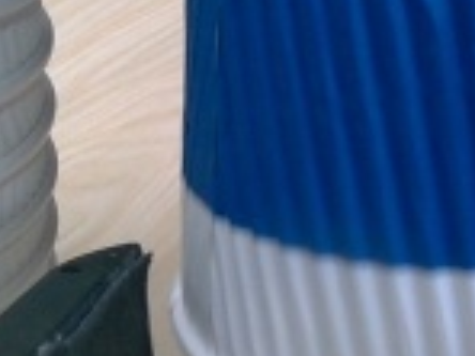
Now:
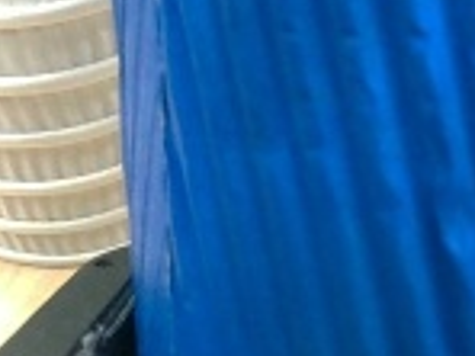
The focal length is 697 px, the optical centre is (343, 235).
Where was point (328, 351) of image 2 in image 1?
moved
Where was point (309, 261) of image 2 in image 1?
moved
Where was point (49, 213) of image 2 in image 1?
out of view
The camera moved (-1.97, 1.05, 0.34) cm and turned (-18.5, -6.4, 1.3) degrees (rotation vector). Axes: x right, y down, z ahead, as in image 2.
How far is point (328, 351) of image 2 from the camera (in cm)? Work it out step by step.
Same point in image 1: it moved, so can't triangulate
Estimated depth ≈ 5.5 cm
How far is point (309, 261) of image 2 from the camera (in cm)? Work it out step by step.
Same point in image 1: it moved, so can't triangulate
Estimated depth ≈ 5.3 cm
